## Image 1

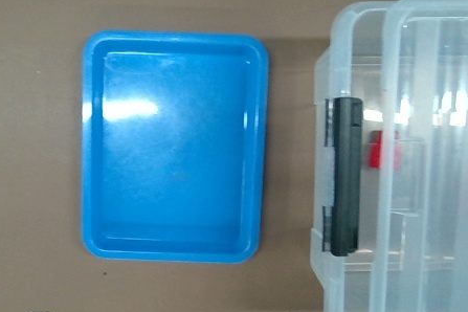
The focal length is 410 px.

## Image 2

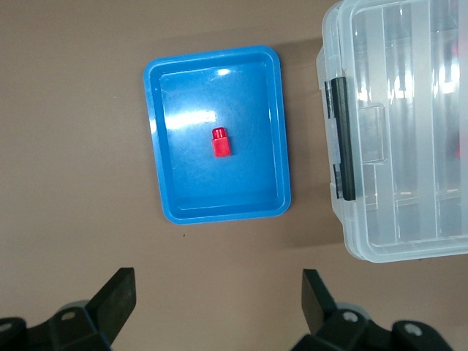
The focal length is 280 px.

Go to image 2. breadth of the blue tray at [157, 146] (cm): 26
